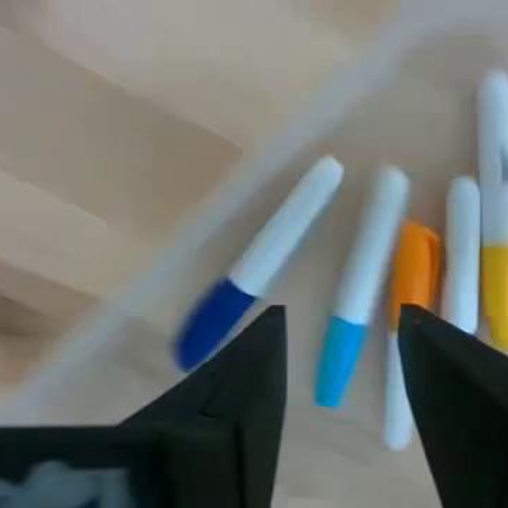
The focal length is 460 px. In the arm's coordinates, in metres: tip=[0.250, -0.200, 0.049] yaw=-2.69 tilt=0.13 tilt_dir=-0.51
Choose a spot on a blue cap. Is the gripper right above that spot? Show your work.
Blue cap: at (343, 340)
Where the gripper would land: (348, 273)
Error right in the image ≈ -0.002 m
Error up in the image ≈ -0.024 m
Image right, in the arm's axes = (cos(yaw), sin(yaw)) = (cos(-2.69), sin(-2.69)) = (-0.900, -0.436)
Image up, in the arm's axes = (-sin(yaw), cos(yaw)) = (0.436, -0.900)
Move = error right × image right + error up × image up = -0.002 × (-0.900, -0.436) + (-0.024) × (0.436, -0.900) = (-0.009, 0.022) m
New position = tip + move = (0.250, -0.200) + (-0.009, 0.022) = (0.241, -0.178) m
Length of the move = √((-0.009)² + 0.022²) = 0.024 m
Lined up (within 0.02 m)? 0.024 ≥ 0.02, so no
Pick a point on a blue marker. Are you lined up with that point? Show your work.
Blue marker: at (233, 294)
Where the gripper would land: (348, 273)
Error right in the image ≈ -0.039 m
Error up in the image ≈ -0.007 m
Image right, in the arm's axes = (cos(yaw), sin(yaw)) = (cos(-2.69), sin(-2.69)) = (-0.900, -0.436)
Image up, in the arm's axes = (-sin(yaw), cos(yaw)) = (0.436, -0.900)
Move = error right × image right + error up × image up = -0.039 × (-0.900, -0.436) + (-0.007) × (0.436, -0.900) = (0.032, 0.023) m
New position = tip + move = (0.250, -0.200) + (0.032, 0.023) = (0.282, -0.177) m
Length of the move = √(0.032² + 0.023²) = 0.039 m
Lined up (within 0.02 m)? 0.039 ≥ 0.02, so no
